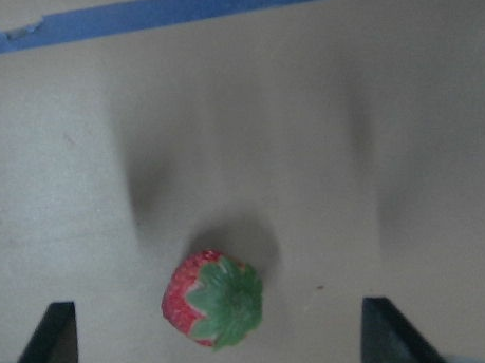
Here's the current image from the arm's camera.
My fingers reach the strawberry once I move 2 millimetres left, 5 millimetres up and 3 millimetres back.
